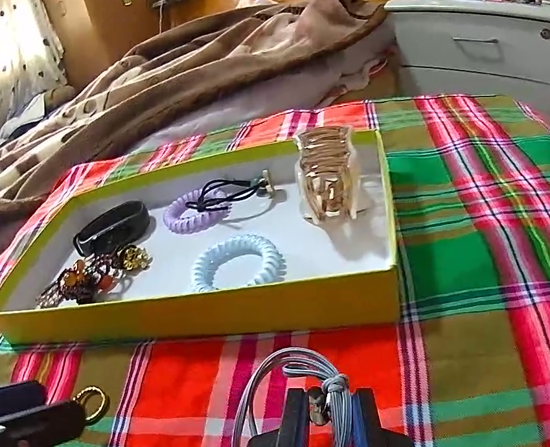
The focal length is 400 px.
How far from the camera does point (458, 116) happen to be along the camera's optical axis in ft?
1.103

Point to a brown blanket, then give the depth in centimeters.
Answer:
(133, 81), 110.4 centimeters

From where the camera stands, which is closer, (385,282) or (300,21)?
(385,282)

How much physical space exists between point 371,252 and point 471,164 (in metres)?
0.122

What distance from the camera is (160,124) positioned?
62.9cm

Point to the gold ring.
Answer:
(89,400)

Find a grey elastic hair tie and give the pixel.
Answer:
(263, 385)

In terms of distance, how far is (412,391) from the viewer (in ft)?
0.459

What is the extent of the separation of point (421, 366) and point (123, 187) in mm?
282

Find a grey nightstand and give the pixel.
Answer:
(484,48)

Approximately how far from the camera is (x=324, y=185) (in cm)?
20.6

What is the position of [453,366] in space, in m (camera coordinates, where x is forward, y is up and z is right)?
(0.143, -0.057, 0.072)

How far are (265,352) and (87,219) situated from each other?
0.252 metres

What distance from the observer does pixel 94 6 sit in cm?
168.0

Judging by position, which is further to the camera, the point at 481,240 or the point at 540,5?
the point at 540,5

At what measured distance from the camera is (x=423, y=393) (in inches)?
5.42

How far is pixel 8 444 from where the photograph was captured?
11.2 centimetres

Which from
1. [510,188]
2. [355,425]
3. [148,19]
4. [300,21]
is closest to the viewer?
[355,425]

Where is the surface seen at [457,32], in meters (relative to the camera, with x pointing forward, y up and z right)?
(0.728, 0.433, 0.367)

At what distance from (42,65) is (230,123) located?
2283mm

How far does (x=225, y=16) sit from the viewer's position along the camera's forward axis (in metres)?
1.337

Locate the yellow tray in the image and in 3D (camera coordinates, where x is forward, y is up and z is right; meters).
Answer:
[212,320], at (0.185, -0.045, -0.030)
